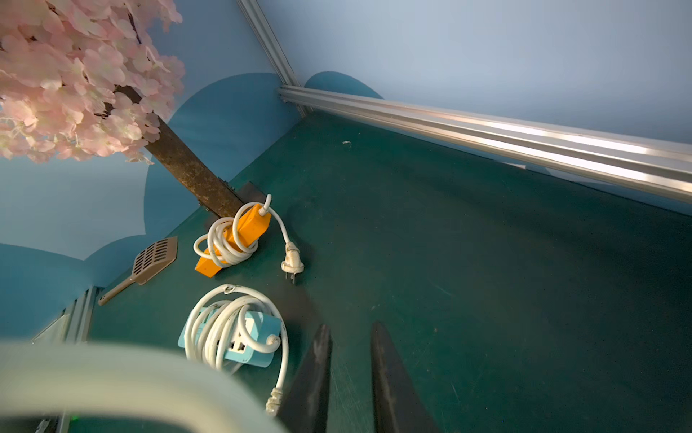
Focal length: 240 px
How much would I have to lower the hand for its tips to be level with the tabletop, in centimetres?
around 20.0 cm
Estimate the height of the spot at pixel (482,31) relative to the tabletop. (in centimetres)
around 16.5 cm
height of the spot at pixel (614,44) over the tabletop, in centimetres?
around 14.5 cm
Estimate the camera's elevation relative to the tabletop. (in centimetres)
around 29.5 cm
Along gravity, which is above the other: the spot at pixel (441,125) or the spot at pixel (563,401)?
the spot at pixel (441,125)
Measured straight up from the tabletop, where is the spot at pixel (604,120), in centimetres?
around 7.4 cm
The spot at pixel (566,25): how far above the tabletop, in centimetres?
around 16.4 cm
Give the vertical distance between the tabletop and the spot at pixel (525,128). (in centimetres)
around 8.4 cm
